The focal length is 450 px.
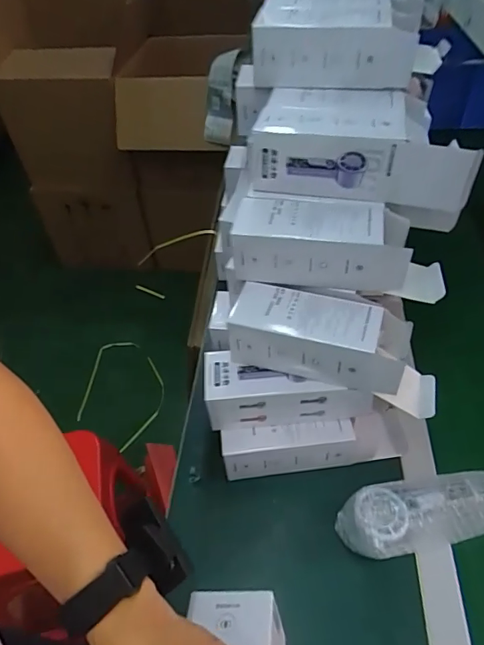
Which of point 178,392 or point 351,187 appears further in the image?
point 178,392

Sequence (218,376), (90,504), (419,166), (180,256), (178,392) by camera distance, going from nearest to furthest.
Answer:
(90,504)
(419,166)
(218,376)
(178,392)
(180,256)

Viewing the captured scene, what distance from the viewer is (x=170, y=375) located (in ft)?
5.483

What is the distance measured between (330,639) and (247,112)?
2.266ft

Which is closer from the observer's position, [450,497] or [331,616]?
[450,497]

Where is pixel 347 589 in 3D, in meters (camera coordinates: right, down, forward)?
(0.127, 0.321, 0.545)

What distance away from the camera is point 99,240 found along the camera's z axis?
1991 millimetres

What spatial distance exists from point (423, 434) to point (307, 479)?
0.537 feet

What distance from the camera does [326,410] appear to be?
54.4cm

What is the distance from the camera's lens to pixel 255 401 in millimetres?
524

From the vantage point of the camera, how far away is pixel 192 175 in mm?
1709

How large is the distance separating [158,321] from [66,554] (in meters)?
1.491

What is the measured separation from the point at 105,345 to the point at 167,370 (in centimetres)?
27.1

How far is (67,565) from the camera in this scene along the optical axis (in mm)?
311

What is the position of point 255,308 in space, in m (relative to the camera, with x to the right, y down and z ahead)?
(0.016, -0.016, 0.516)

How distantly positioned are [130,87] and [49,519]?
1.515 metres

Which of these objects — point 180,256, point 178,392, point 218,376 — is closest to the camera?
point 218,376

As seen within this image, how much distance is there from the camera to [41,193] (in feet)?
6.322

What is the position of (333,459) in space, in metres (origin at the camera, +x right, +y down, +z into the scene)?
(0.115, 0.172, 0.571)

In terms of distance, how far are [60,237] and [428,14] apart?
5.833 ft

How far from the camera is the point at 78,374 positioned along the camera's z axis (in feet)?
5.606

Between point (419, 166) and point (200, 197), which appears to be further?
point (200, 197)

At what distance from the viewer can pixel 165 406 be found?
161.6 centimetres
